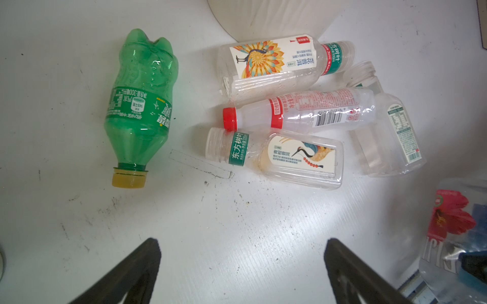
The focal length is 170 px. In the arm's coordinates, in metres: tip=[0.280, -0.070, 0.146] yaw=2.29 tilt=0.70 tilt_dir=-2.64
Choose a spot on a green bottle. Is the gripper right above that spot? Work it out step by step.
Green bottle: pixel (142, 105)
Spot straight below the gripper: (222, 216)
Offset right in the image ~ -0.087 m
Offset up in the image ~ 0.110 m
Image right, in the arm's axes = (cos(yaw), sin(yaw)) = (cos(2.29), sin(2.29)) = (-0.659, 0.752)
Image up, in the arm's axes = (-sin(yaw), cos(yaw)) = (-0.752, -0.659)
Move = offset right * image right + offset up * image up = -0.087 * (-0.659, 0.752) + 0.110 * (-0.752, -0.659) = (-0.025, -0.138) m
New position = tip + move = (0.280, -0.070) + (-0.025, -0.138) = (0.255, -0.208) m
Length of the move = sqrt((-0.025)**2 + (-0.138)**2) = 0.140 m
Lined up (within 0.02 m)? 0.140 >= 0.02, so no
